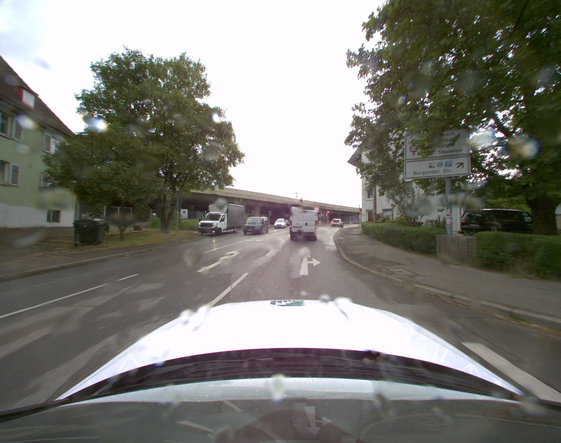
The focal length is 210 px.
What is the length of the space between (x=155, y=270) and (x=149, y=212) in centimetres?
915

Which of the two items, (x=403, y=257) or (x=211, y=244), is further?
(x=211, y=244)

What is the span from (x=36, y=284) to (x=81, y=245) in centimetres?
742

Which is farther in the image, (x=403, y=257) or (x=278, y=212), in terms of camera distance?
(x=278, y=212)

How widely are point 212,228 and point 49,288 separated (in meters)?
15.0

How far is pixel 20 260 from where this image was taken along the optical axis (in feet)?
25.0

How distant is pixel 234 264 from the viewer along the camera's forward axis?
7538mm

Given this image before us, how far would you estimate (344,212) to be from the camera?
78.6 m

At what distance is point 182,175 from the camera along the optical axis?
1964cm

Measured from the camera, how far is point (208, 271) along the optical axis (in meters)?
6.65

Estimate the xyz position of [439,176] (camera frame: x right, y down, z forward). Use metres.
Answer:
(5.73, -1.59, 7.74)

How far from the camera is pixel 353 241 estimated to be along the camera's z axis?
13.6m

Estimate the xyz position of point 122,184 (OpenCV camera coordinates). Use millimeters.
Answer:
(-8079, -1753, 10476)

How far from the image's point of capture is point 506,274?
5.48 metres

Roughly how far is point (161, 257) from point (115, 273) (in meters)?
2.69

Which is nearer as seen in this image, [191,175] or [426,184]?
[426,184]

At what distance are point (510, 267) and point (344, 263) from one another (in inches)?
171

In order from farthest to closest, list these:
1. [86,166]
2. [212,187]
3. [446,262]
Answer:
[212,187] > [86,166] > [446,262]

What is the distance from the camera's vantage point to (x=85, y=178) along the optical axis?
35.0ft

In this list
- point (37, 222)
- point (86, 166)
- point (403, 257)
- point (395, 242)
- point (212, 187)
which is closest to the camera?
point (403, 257)

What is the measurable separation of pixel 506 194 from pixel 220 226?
1957 cm

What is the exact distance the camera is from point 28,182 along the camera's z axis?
46.0ft

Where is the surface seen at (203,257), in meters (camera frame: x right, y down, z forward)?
(-3.49, 1.59, 9.10)
